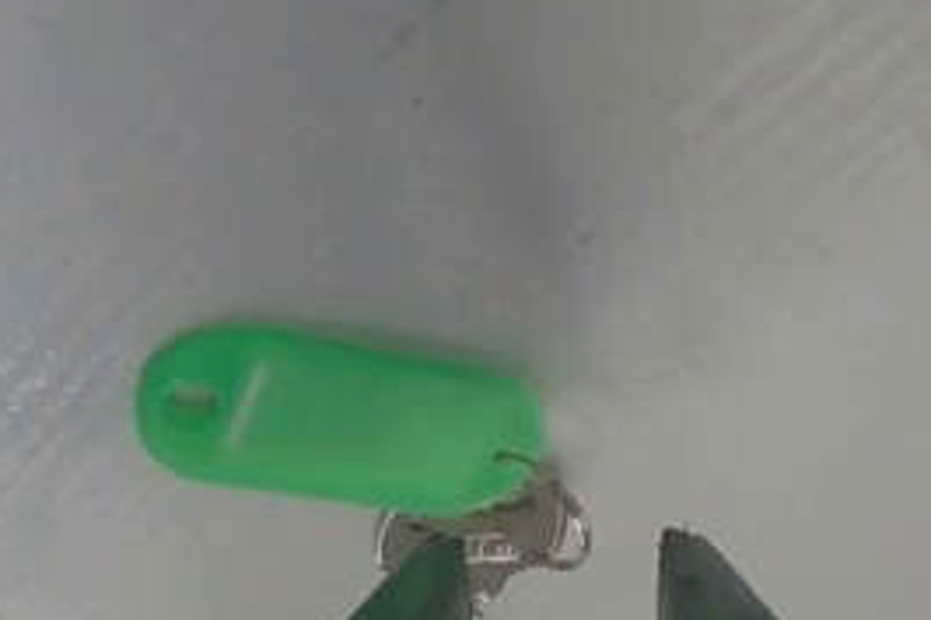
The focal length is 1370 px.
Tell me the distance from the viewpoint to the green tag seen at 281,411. Approximately 0.151 m
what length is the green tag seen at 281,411 Approximately 0.049 m
